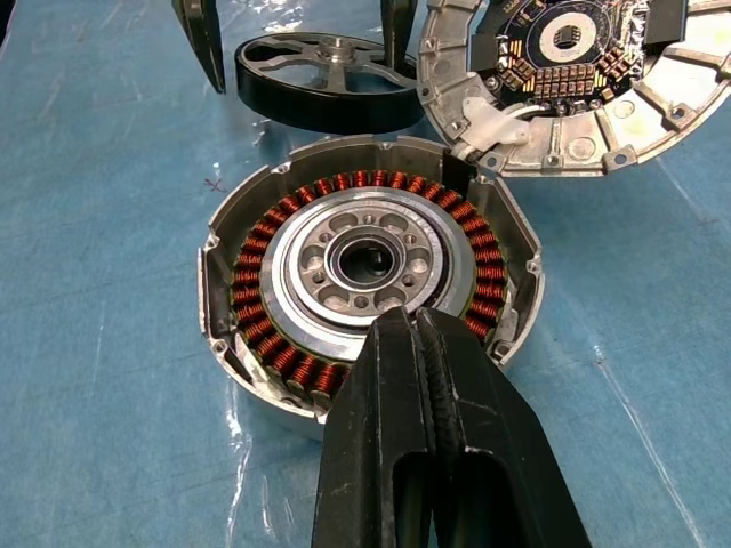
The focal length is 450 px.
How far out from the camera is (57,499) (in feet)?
0.442

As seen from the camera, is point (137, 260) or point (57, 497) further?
point (137, 260)

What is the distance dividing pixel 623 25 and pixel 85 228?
21.2 centimetres

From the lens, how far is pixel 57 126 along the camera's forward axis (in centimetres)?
24.1

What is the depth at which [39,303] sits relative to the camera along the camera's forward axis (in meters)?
0.175

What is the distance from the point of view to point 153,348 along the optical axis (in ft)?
0.527

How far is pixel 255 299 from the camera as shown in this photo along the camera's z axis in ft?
0.409

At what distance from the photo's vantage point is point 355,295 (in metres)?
0.119

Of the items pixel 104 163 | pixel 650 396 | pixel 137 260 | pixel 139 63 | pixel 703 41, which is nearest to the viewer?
pixel 703 41

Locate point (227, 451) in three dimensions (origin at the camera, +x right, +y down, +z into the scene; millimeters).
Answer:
(-40, 53, 139)

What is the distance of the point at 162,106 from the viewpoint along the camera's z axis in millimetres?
244

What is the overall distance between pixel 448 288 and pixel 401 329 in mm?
32

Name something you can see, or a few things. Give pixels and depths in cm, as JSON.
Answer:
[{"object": "motor housing", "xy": [368, 275], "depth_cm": 12.9}]

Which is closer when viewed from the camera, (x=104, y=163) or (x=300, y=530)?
(x=300, y=530)

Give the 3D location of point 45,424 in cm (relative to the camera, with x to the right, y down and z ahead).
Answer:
(-10.3, 4.7, 14.8)

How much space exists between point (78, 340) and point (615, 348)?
0.187 meters

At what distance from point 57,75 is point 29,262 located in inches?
5.86

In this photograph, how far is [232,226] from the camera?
13.5 cm
